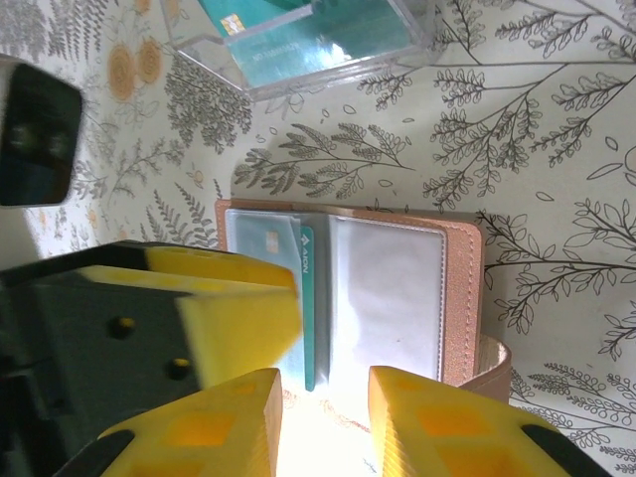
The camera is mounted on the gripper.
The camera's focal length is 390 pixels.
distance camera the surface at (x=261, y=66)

180 mm

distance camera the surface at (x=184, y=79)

241 mm

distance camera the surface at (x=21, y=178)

122 mm

